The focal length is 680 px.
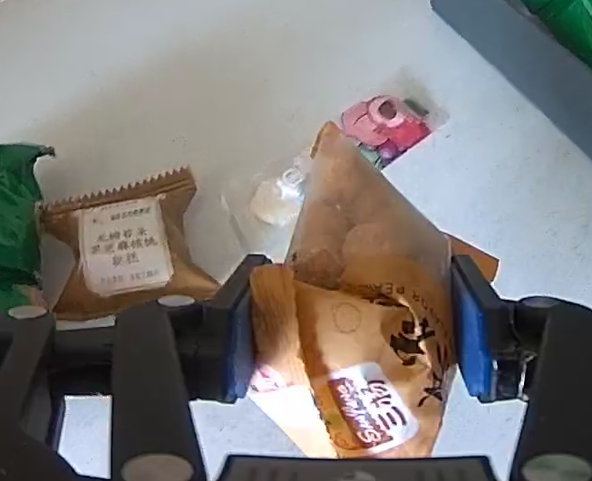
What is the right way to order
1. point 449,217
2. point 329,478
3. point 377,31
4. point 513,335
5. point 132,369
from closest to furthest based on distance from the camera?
point 329,478 → point 132,369 → point 513,335 → point 449,217 → point 377,31

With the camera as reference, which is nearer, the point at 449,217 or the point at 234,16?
the point at 449,217

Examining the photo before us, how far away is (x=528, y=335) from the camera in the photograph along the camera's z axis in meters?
0.110

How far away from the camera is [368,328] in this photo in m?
0.120

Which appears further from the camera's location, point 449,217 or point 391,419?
point 449,217

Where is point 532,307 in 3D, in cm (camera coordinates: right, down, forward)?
(4.0, 1.2, 11.1)

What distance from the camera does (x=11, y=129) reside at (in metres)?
0.316

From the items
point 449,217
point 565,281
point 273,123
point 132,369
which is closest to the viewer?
point 132,369

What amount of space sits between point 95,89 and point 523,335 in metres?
0.271

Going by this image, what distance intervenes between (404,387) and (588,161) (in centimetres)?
16.6

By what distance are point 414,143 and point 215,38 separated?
0.129 metres

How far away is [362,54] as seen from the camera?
30.7cm

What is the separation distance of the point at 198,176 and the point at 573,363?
210 mm

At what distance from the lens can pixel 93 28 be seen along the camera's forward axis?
0.360m

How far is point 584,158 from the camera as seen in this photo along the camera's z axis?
0.805 ft

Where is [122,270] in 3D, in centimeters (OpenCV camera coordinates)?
(-5.7, 1.1, 21.8)

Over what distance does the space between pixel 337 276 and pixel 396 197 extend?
2.8 cm

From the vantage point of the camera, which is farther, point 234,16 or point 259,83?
point 234,16

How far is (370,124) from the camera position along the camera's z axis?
0.266 m

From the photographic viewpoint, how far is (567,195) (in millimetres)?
237

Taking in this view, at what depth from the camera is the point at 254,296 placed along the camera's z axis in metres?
0.127

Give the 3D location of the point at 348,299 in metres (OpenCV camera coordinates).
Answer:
(0.009, 0.011, 0.122)

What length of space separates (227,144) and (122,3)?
14.9 cm
